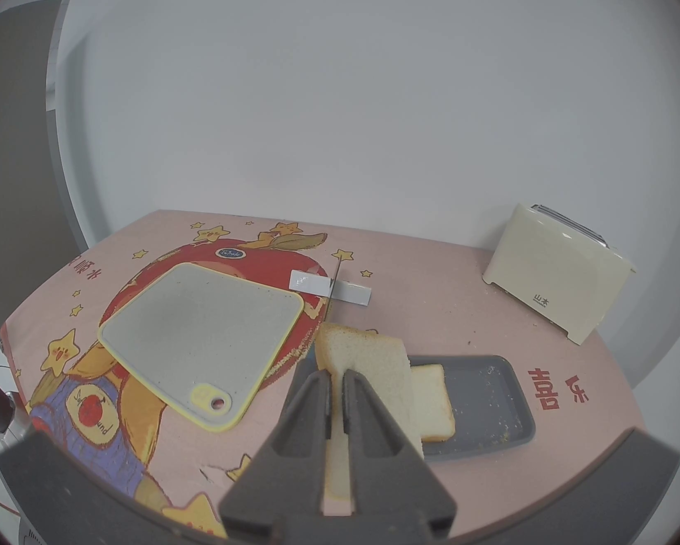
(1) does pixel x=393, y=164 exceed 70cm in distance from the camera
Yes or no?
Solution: no
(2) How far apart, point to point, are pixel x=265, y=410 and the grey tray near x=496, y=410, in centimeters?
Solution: about 23.3cm
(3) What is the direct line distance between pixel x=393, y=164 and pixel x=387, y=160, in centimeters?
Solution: about 1.6cm
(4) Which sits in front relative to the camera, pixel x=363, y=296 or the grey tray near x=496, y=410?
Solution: the grey tray near x=496, y=410
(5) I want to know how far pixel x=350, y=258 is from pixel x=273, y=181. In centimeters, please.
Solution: about 26.7cm
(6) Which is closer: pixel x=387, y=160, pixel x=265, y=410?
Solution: pixel x=265, y=410
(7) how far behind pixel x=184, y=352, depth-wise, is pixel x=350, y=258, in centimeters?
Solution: about 19.2cm
